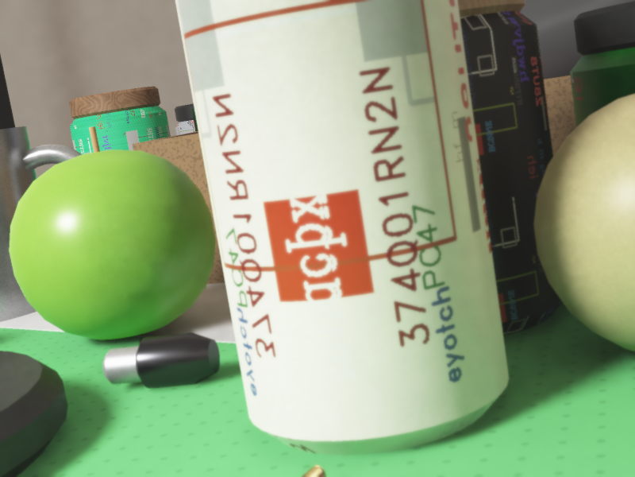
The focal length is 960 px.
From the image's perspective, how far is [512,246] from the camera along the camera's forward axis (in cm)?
29.6

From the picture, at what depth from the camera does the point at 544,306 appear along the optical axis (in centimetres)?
30.3

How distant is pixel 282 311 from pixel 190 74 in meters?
0.06

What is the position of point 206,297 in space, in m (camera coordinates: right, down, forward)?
(-0.052, 0.028, 0.449)

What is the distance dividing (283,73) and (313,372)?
0.07 metres

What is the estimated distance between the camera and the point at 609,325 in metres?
0.24

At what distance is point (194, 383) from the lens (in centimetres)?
30.5

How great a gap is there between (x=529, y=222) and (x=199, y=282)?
14.2 cm

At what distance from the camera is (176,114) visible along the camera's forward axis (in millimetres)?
925

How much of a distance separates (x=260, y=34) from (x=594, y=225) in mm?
93

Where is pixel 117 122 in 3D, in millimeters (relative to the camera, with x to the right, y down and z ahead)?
(-147, -85, 706)

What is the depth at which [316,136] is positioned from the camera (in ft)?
0.69

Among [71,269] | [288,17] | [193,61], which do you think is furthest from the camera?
[71,269]

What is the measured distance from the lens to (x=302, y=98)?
208 mm

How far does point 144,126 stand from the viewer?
715 mm

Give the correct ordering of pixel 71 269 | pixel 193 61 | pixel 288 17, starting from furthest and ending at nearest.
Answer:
pixel 71 269, pixel 193 61, pixel 288 17

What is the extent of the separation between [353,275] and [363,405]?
30 millimetres

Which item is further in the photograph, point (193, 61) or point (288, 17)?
point (193, 61)

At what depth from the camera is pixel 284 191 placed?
0.700 ft

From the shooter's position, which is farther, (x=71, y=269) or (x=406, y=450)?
(x=71, y=269)

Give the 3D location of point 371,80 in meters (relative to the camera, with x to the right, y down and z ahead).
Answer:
(0.012, -0.034, 0.208)

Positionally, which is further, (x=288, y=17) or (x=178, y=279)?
(x=178, y=279)
